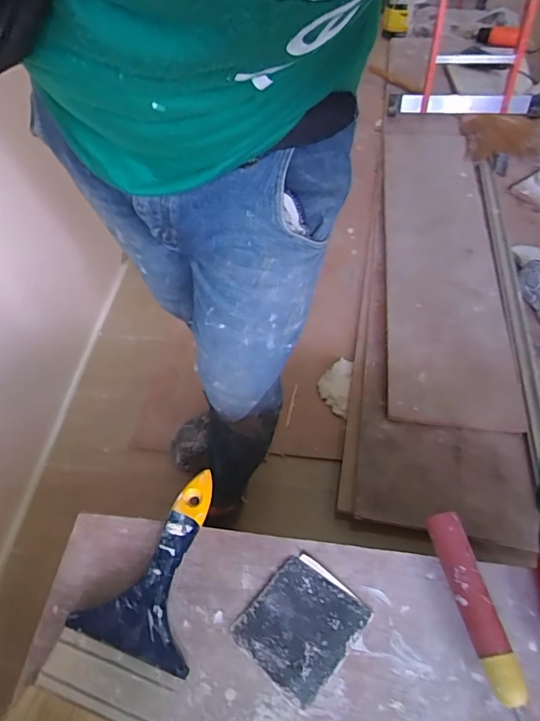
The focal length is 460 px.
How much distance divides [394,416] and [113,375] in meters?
0.78

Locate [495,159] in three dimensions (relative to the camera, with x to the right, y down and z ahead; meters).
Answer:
(0.806, -0.718, 1.645)

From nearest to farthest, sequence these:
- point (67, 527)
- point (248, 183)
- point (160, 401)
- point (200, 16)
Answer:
1. point (200, 16)
2. point (248, 183)
3. point (67, 527)
4. point (160, 401)

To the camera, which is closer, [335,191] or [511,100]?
[335,191]

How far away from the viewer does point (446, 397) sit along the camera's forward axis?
3.640 ft

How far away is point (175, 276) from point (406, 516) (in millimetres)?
680

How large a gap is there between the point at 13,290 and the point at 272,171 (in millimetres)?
846

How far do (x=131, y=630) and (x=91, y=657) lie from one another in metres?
0.03

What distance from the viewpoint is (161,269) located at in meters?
0.66

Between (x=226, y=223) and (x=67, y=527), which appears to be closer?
(x=226, y=223)

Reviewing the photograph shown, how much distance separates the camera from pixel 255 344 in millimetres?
571

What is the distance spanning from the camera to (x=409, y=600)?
351mm

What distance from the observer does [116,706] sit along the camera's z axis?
301 millimetres

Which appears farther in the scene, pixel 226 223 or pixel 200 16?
pixel 226 223

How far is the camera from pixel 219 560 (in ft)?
1.22

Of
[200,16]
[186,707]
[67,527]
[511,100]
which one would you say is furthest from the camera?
[511,100]

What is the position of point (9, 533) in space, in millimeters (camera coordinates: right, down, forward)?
(-581, 386, 1010)

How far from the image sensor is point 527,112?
1791 mm

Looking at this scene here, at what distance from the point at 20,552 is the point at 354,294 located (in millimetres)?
1092

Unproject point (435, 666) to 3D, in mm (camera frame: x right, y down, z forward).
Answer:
(119, 219, 325)

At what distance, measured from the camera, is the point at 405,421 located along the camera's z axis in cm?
114.2

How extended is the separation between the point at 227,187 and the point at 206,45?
21.3 centimetres

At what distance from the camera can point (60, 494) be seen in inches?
43.09
